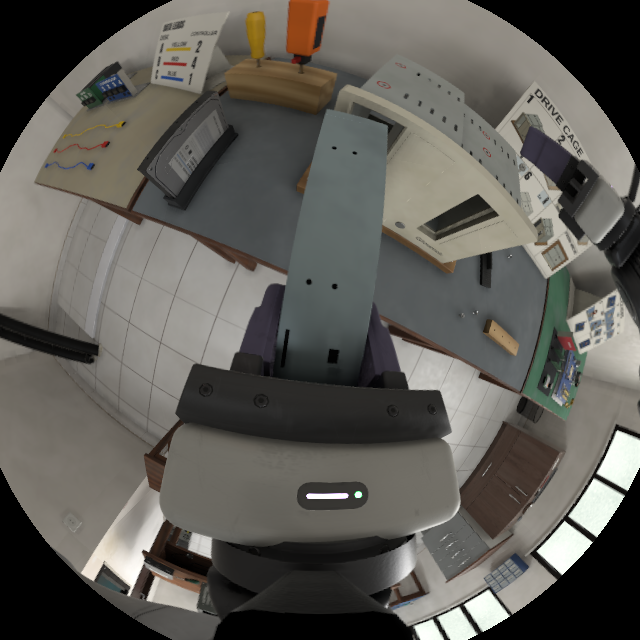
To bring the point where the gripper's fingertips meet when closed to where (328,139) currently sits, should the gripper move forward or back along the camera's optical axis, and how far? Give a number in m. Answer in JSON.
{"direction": "back", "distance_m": 0.042}

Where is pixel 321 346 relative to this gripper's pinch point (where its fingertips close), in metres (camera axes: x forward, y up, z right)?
(-0.035, -0.015, 0.002)

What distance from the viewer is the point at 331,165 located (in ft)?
0.299

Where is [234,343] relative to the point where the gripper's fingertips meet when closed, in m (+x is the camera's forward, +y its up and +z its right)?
(0.947, -0.130, -0.460)

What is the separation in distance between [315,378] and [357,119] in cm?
15.7

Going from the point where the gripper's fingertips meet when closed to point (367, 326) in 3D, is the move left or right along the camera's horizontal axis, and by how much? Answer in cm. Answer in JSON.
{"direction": "right", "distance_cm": 2.4}

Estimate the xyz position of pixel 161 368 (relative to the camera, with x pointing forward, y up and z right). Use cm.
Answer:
(102.5, -29.7, -97.1)

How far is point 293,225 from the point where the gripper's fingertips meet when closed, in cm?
18.9

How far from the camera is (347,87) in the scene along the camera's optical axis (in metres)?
0.085

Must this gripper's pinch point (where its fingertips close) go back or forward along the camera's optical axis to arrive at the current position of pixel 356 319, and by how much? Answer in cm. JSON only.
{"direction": "back", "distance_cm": 3.4}

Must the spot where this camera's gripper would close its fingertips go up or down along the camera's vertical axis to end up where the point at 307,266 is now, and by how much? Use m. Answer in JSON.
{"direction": "up", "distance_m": 0.021}

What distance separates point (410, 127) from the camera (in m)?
0.098

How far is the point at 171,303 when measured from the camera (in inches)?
39.86

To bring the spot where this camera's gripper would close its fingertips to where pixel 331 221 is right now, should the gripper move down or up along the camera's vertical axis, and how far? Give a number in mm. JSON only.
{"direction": "up", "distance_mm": 44}

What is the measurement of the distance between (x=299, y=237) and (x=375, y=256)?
3.7 cm

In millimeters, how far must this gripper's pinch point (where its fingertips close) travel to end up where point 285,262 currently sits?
163

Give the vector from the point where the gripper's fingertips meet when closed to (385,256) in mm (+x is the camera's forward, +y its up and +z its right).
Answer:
(156, 89, 96)

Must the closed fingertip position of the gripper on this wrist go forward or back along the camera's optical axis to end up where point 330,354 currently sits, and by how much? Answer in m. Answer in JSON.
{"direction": "back", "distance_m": 0.030}

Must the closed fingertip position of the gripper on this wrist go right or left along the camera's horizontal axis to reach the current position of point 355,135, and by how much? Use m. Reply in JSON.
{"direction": "right", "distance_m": 0.023}

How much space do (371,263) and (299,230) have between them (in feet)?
0.122
